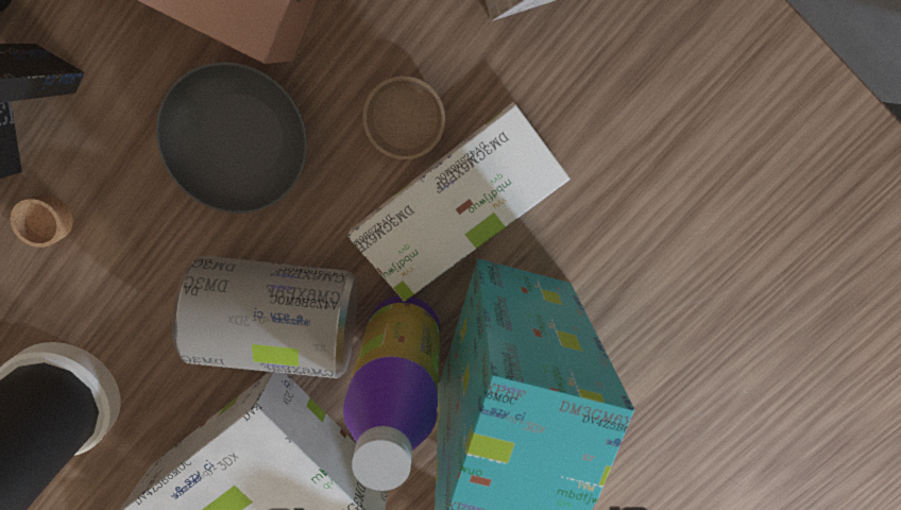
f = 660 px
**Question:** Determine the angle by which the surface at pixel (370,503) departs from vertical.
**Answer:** 0°

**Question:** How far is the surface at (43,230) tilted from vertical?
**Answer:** 89°

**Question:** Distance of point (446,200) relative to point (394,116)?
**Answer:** 6.7 centimetres

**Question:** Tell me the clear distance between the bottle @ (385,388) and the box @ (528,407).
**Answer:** 1.0 centimetres

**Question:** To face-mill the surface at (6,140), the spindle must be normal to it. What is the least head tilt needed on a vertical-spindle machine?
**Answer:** 90°

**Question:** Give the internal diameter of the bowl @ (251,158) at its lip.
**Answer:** 9.5 centimetres

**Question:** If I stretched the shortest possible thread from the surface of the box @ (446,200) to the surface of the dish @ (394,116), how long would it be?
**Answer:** 1.0 centimetres

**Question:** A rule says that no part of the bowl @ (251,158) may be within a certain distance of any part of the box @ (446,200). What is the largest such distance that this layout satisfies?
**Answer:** 4.9 centimetres

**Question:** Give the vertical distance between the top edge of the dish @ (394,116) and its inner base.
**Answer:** 1.2 centimetres

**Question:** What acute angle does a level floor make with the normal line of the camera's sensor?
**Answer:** 72°

